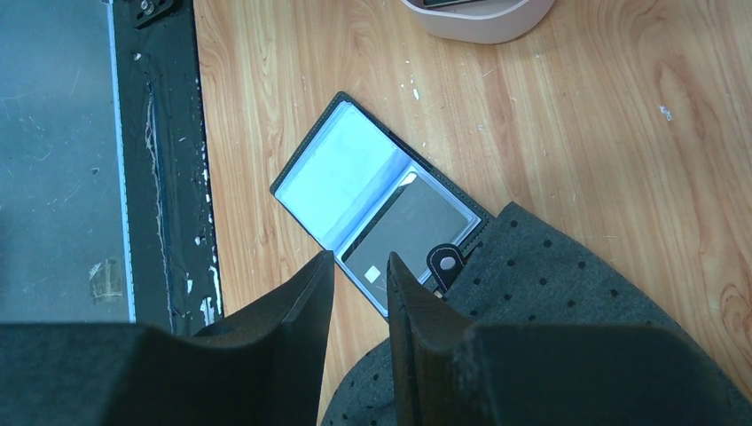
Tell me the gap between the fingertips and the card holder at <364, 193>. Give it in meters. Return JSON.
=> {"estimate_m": 0.138}
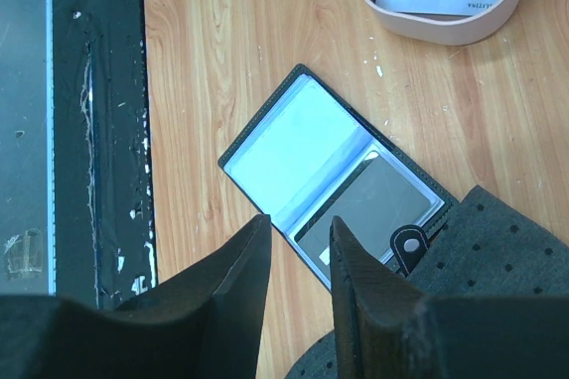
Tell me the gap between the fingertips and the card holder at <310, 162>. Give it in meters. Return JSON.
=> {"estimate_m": 0.160}
